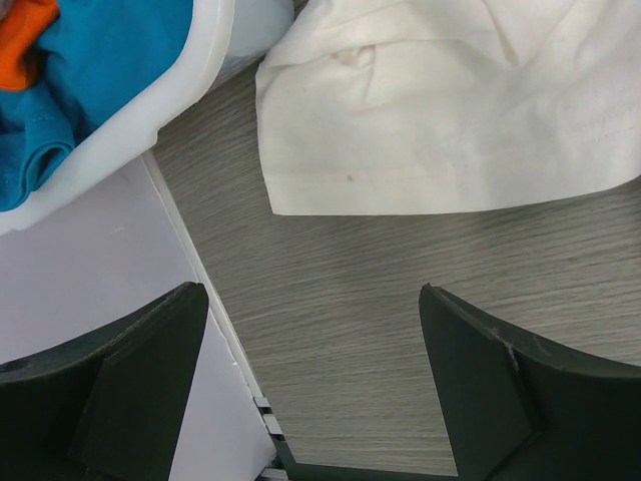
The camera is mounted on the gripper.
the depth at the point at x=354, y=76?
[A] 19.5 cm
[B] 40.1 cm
A

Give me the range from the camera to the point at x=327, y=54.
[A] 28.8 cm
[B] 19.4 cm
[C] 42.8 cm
B

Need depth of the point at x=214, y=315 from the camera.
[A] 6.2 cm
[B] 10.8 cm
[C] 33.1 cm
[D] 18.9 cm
C

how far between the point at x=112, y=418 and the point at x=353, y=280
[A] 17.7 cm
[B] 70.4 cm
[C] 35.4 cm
A

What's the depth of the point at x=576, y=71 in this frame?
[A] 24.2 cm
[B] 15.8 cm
B

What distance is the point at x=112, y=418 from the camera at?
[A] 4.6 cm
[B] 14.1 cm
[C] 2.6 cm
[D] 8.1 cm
D

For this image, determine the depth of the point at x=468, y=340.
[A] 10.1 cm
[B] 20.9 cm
A

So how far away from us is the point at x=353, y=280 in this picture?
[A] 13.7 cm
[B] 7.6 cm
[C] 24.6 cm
C

